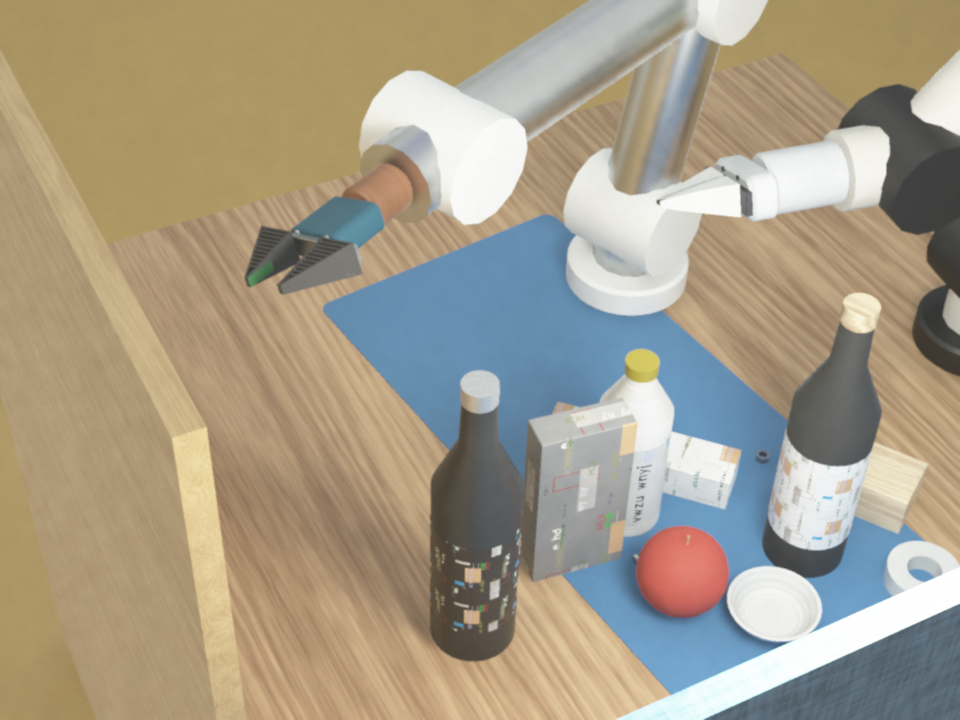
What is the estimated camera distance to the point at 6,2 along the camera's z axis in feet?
11.28

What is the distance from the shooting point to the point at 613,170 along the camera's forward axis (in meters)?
1.66

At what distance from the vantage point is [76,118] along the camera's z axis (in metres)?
3.12

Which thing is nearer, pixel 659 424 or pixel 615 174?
pixel 659 424

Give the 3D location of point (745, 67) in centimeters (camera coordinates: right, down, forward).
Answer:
(35.3, -38.9, 209.8)

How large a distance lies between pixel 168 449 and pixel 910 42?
283.8 centimetres

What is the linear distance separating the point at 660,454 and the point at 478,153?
31.8cm

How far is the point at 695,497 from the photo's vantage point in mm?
1522

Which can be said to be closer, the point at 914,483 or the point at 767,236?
the point at 914,483

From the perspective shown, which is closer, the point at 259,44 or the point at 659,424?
the point at 659,424

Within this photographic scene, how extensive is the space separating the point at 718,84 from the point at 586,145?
0.23 m

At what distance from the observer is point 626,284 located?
1708 mm

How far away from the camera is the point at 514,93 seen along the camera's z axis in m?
1.41

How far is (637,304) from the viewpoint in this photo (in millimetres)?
1708

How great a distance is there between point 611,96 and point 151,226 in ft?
3.21

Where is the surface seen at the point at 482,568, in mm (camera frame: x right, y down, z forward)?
(2, 171, 1298)

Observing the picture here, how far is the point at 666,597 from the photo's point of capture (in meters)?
1.38
